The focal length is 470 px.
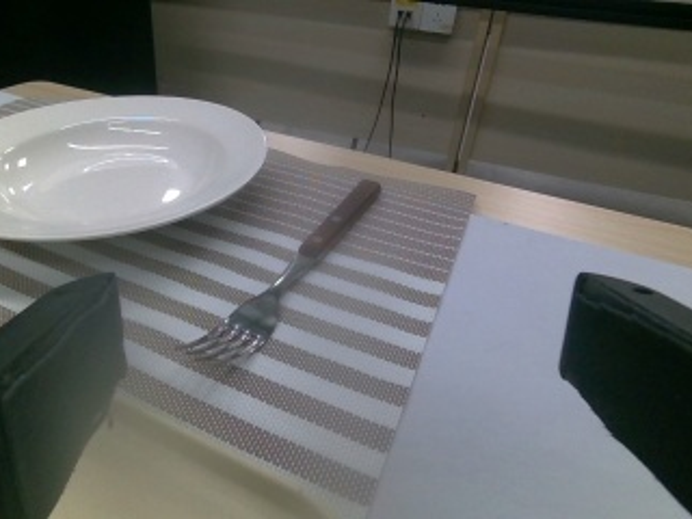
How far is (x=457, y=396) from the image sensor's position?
0.20m

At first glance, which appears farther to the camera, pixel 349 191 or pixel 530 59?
pixel 530 59

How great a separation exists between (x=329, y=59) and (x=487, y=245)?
1.24 metres

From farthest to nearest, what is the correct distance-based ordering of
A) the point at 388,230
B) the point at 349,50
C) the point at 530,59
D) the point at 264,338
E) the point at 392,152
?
1. the point at 392,152
2. the point at 349,50
3. the point at 530,59
4. the point at 388,230
5. the point at 264,338

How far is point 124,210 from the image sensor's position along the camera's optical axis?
0.29m

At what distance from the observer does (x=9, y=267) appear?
242mm

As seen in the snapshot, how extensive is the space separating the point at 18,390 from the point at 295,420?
0.465 ft

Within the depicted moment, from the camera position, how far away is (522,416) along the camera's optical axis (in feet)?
0.66

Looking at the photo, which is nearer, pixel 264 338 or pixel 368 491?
pixel 368 491

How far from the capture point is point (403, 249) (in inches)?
11.44

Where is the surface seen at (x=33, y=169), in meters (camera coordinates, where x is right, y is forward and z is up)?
(-0.220, 0.309, 0.063)

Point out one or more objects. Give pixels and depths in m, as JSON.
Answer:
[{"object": "fork", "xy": [247, 325], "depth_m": 0.226}]

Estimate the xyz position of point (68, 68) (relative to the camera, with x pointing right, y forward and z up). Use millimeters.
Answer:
(-599, 954, 414)

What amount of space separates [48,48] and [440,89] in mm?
989

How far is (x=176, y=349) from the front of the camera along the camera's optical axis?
210 mm

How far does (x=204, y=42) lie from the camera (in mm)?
1471

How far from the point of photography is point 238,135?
1.086 feet

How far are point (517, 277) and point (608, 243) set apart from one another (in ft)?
0.38
